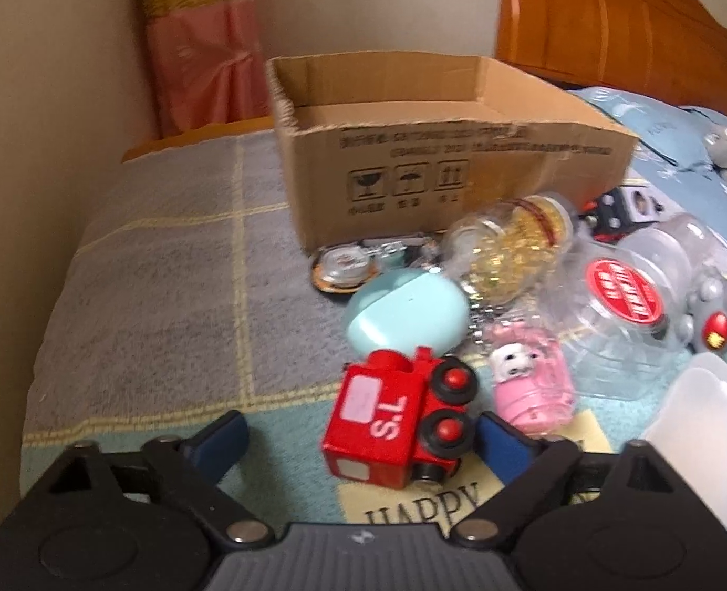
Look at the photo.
Query: What's the distance to the red toy train at (398, 417) from the camera position, in mm? Format: JSON
Result: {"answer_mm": 126}
Query: Measure how far the mint case at (409, 312) and the open cardboard box at (446, 144) are from each other. [mm] Format: JSON
Result: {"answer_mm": 95}
Query: Looking at this photo, is the pink toy bottle at (530, 386) or the open cardboard box at (446, 144) farther from where the picture was taken? Format: JSON
Result: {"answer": "open cardboard box"}
Query: How far into the scene is the point at (62, 168), counting from the camera, in mm? Format: JSON
Result: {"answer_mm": 309}
Query: Distance of the point at (191, 211) from the lens, in mm? Format: JSON
Result: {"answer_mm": 258}
Query: Distance of the point at (492, 173) from the lens, in mm? Format: JSON
Result: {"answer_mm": 217}
